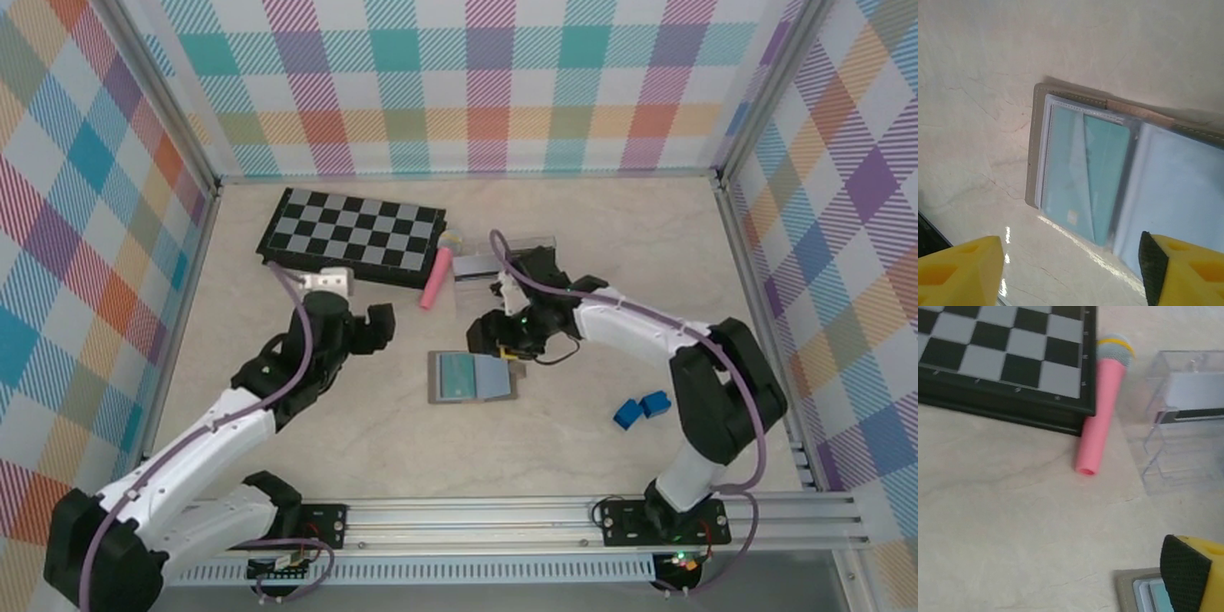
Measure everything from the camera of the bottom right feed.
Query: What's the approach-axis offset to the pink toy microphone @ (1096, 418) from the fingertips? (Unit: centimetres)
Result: 21.6 cm
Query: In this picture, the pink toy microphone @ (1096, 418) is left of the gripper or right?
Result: right
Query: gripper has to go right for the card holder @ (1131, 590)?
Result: yes
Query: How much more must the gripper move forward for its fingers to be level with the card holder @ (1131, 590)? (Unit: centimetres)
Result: 9.9 cm
